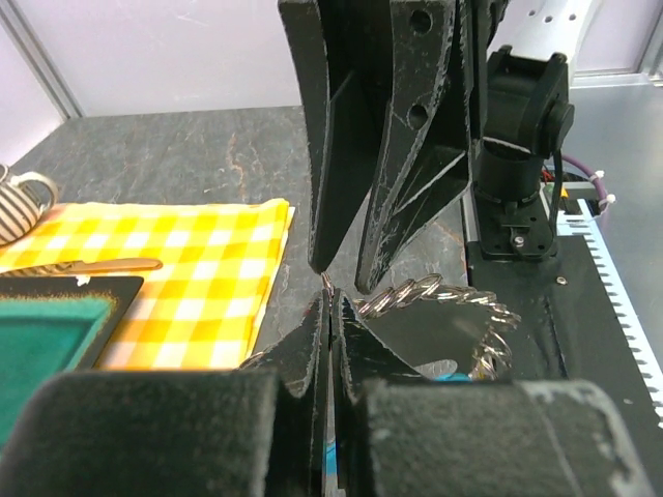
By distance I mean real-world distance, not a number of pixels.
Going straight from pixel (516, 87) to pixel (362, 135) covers 0.213 m.
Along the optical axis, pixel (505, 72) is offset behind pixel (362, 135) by 0.150 m.
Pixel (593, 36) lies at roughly 0.595 m from the camera.
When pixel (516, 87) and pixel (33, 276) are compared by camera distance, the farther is pixel (33, 276).
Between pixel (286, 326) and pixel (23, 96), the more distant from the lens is pixel (23, 96).
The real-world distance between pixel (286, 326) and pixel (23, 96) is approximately 0.698 m.
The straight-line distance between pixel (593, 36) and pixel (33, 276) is 0.796 m.
